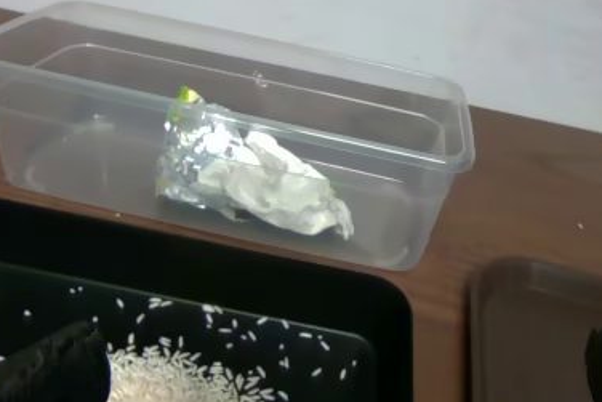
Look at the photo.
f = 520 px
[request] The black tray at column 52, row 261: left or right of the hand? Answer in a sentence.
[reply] That's left.
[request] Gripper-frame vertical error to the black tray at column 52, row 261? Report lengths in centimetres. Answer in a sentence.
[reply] The gripper should go 10.7 cm down.
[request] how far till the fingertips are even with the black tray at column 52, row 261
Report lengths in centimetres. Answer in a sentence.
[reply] I'd say 17.1 cm.
